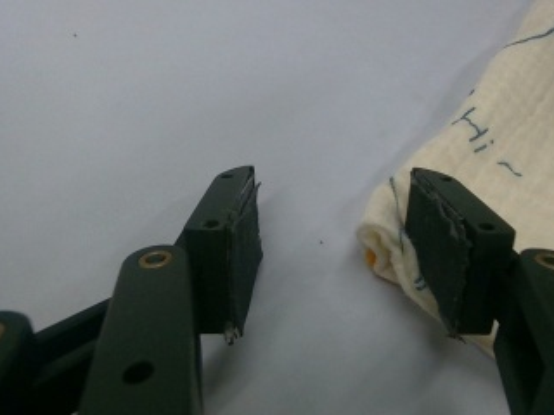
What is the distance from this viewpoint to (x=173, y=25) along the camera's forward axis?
0.154 metres

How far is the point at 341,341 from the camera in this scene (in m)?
0.096

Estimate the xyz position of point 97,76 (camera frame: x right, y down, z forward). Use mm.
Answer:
(-64, -47, 140)

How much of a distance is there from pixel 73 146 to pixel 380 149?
0.100 metres

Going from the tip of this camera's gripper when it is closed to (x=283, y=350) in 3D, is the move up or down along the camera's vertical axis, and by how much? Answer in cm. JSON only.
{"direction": "down", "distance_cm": 3.4}

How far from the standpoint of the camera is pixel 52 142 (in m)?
0.125

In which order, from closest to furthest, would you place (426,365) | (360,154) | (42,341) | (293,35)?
1. (42,341)
2. (426,365)
3. (360,154)
4. (293,35)

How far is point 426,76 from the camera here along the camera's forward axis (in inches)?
5.58

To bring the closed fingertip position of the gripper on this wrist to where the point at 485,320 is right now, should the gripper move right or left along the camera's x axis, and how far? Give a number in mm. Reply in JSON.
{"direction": "right", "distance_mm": 22}

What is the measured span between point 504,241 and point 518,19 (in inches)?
5.81

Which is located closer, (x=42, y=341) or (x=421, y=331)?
(x=42, y=341)

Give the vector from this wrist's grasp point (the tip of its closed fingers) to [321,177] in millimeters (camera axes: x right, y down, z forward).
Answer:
(-5, -12, 10)

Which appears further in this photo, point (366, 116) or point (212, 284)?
point (366, 116)

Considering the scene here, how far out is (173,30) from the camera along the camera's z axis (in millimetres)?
152

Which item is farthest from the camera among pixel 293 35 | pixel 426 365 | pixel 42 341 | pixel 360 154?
pixel 293 35

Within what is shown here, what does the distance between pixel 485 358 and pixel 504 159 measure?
0.055m

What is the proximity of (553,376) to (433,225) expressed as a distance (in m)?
0.036

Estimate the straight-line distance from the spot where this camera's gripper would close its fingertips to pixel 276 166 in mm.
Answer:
27

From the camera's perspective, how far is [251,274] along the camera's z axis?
95mm

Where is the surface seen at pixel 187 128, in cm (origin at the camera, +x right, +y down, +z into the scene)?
(-3.0, -2.6, 12.9)

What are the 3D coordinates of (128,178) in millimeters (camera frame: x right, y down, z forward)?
(-45, -9, 119)

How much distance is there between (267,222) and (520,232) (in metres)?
0.070

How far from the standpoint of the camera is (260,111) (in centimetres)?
13.3

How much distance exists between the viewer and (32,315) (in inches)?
3.92

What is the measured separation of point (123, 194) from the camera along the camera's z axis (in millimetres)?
117

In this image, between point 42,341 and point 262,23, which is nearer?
point 42,341

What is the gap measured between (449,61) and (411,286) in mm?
100
